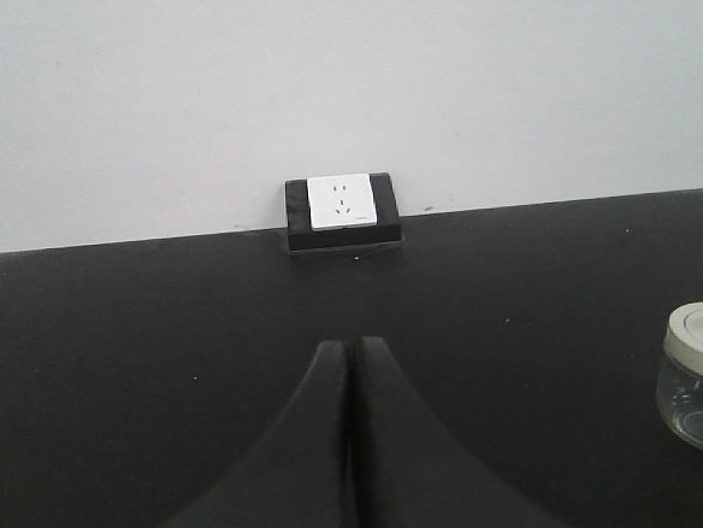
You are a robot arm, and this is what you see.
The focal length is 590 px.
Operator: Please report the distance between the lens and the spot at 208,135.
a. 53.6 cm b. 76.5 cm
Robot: b
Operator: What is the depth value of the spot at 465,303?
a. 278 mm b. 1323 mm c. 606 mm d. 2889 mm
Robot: c
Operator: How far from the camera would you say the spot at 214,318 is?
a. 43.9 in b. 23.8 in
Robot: b
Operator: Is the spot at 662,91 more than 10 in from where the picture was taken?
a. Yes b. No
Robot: a
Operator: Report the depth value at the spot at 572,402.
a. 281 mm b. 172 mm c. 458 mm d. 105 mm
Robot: c
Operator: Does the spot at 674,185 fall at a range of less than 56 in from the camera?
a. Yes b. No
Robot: a
